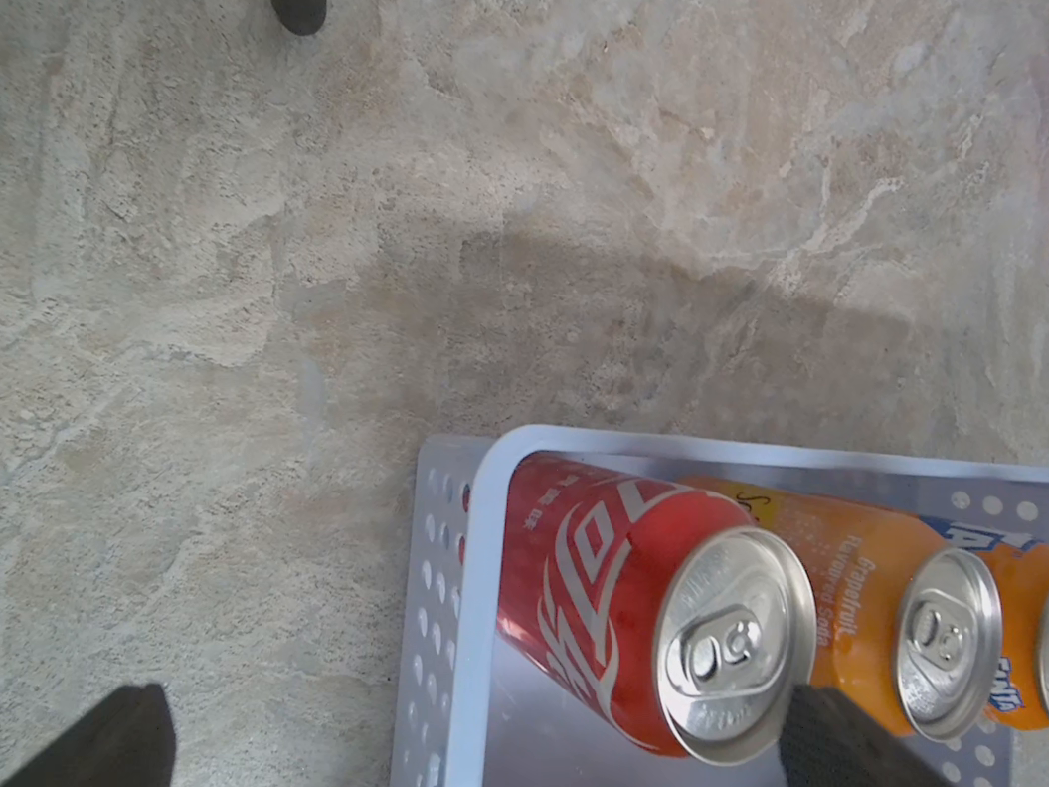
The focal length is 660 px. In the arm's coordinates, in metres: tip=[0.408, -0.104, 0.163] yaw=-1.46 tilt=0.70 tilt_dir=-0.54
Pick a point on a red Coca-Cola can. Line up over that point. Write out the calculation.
Red Coca-Cola can: at (656, 603)
Spot straight below the gripper: (282, 521)
Gap right in the picture ≈ 0.062 m
Gap up in the picture ≈ -0.004 m
Picture right, in the arm's axes = (cos(yaw), sin(yaw)) = (cos(-1.46), sin(-1.46)) = (0.111, -0.994)
Picture up, in the arm's axes = (-sin(yaw), cos(yaw)) = (0.994, 0.111)
Move = gap right × picture right + gap up × picture up = 0.062 × (0.111, -0.994) + (-0.004) × (0.994, 0.111) = (0.003, -0.062) m
New position = tip + move = (0.408, -0.104) + (0.003, -0.062) = (0.411, -0.166) m
Distance to move = √(0.003² + (-0.062)²) = 0.062 m
Lined up before moving (within 0.02 m)? 0.062 ≥ 0.02, so no
